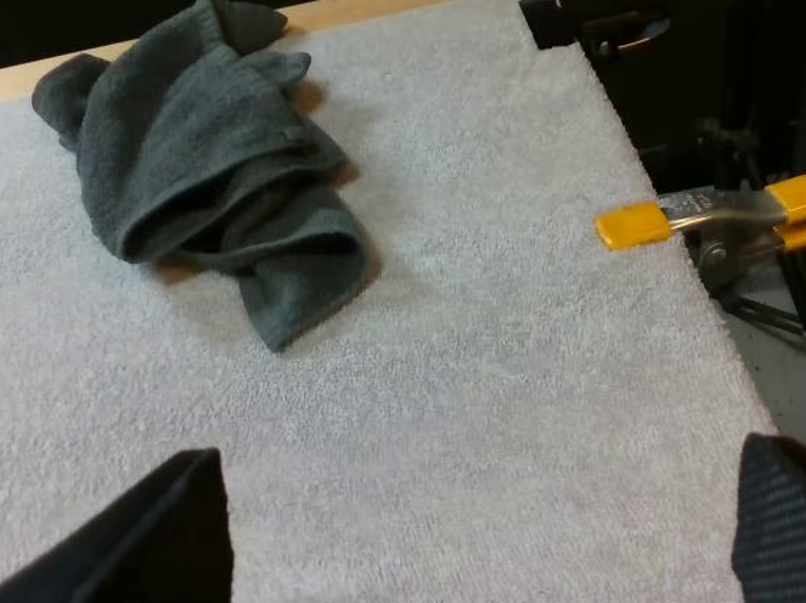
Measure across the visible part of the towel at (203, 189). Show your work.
Actual size ≈ 14.2 cm
Opposite edges: (101, 240), (321, 132)
Size in the image = √((321 - 101)² + (240 - 132)²) = 245 px
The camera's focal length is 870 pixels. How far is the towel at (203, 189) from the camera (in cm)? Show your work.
Depth = focal length × actual size / size in the image = 870 × 14.2 / 245 = 50.4 cm
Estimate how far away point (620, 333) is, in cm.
40.7
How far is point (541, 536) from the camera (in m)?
0.341
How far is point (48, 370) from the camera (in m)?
0.446
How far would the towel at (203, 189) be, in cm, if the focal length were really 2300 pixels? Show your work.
Depth = focal length × actual size / size in the image = 2300 × 14.2 / 245 = 133.3 cm
